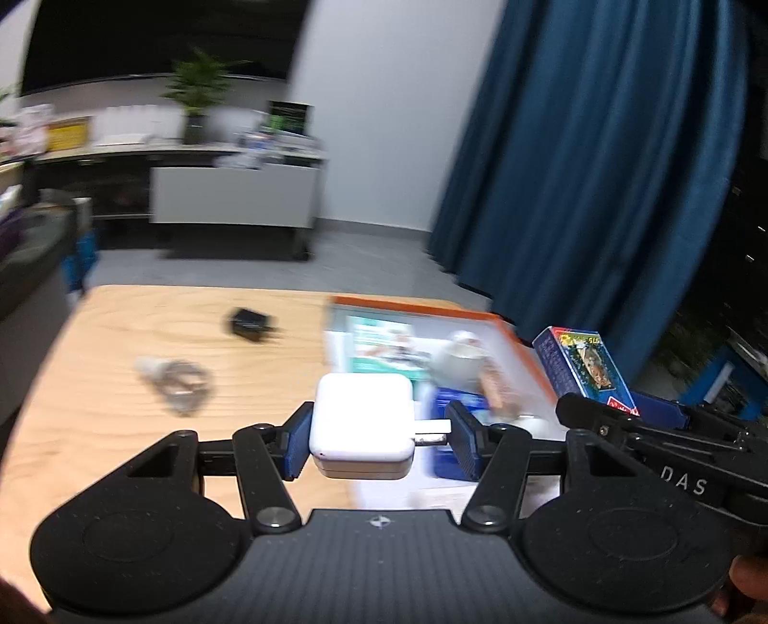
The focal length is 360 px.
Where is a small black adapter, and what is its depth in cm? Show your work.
Pixel: (251, 325)
Opposite edges: (227, 318), (273, 332)
Apparent span = sqrt((273 - 227)**2 + (332 - 318)**2) = 48 px
True span ~ 5.5 cm
Distance = focal length * true span / apparent span = 360 * 5.5 / 48 = 41.2 cm
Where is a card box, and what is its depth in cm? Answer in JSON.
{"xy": [579, 365], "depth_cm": 18.3}
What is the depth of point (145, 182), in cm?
108.6
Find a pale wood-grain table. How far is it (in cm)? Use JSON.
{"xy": [120, 346], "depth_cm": 32.2}
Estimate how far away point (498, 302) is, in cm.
150.0
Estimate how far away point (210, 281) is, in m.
1.20
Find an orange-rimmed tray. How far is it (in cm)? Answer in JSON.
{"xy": [519, 346], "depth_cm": 43.7}
